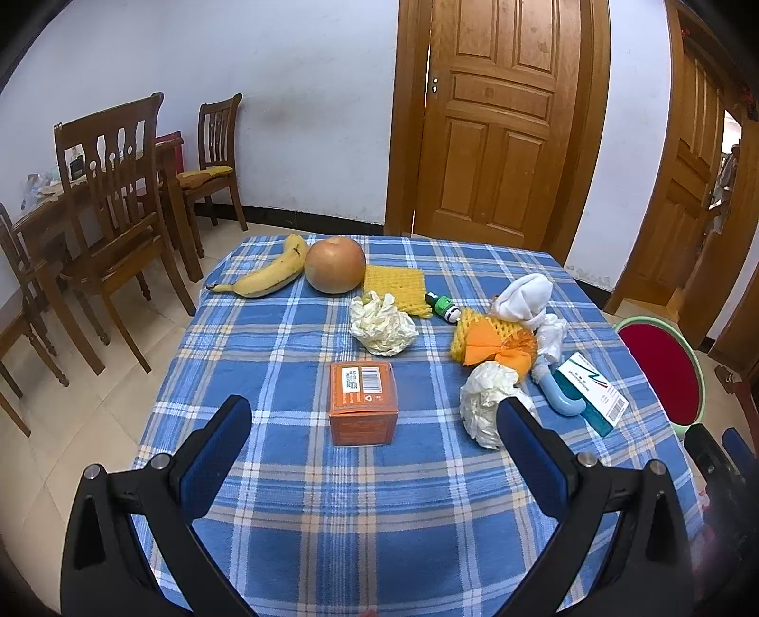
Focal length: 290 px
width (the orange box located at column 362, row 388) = 0.043 m.
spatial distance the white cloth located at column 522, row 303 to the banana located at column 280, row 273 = 0.266 m.
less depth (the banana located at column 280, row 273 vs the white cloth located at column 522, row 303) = The white cloth.
